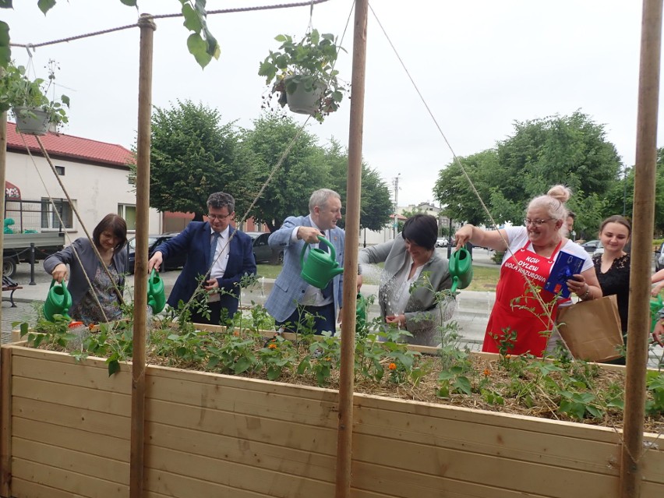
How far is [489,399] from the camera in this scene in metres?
1.47

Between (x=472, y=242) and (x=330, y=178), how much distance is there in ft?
39.8

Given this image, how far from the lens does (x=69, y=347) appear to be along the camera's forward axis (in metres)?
2.10

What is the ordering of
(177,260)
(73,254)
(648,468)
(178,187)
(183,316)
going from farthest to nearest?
(178,187)
(177,260)
(73,254)
(183,316)
(648,468)

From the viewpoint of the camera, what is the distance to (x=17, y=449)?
2082mm

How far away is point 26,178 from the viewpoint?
1712 cm

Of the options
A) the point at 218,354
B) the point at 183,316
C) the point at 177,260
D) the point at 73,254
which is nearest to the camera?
the point at 218,354

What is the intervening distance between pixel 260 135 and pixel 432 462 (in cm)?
1700

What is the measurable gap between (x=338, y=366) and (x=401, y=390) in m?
0.26

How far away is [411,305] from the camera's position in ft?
8.11

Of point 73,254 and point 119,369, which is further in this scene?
point 73,254

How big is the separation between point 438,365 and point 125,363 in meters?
1.14

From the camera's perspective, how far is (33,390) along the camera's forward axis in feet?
6.74

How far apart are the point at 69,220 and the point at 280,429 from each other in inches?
690

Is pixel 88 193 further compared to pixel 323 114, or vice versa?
pixel 88 193

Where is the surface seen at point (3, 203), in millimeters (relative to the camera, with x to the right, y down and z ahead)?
(-1449, -199, 2279)

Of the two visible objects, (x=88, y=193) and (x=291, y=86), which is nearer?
(x=291, y=86)

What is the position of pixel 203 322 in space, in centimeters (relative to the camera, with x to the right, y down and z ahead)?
(-84, 48, 338)

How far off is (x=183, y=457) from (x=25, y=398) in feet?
2.60

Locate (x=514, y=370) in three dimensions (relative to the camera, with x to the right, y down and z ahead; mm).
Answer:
(627, 417, 1773)

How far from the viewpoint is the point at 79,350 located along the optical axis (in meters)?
2.05

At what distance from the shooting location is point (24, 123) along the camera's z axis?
319 centimetres

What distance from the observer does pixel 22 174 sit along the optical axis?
56.1 ft
